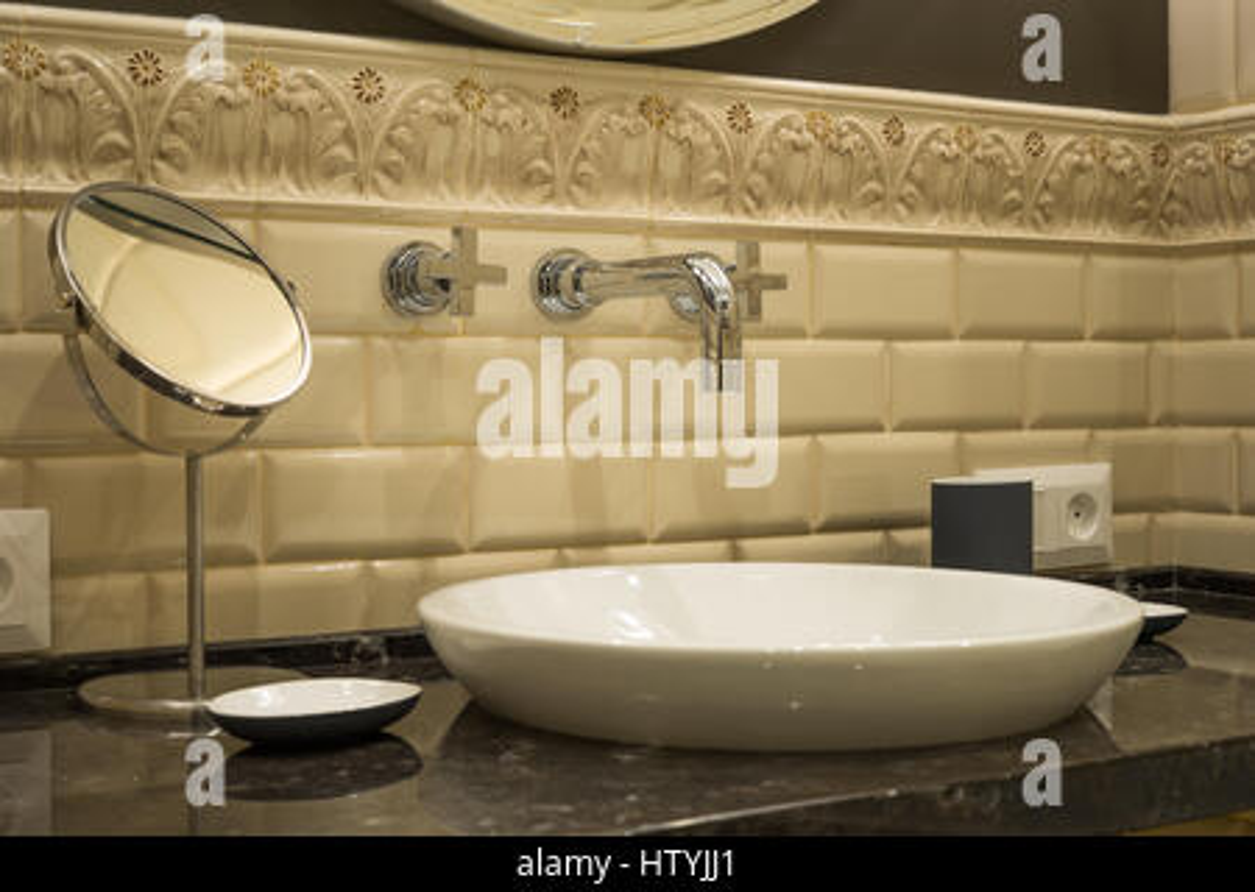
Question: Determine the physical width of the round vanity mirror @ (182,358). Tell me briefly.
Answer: It's about 0.16 m across.

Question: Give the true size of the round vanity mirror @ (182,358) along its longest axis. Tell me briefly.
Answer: 0.35 m or so.

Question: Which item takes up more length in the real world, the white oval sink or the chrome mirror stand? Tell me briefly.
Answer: my pick is the white oval sink

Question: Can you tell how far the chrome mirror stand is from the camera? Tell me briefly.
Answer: 1.60 m, roughly.

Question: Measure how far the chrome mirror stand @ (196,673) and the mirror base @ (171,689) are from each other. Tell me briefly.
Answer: Straight line: 0.03 m.

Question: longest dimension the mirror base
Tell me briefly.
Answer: My estimate is 0.15 m.

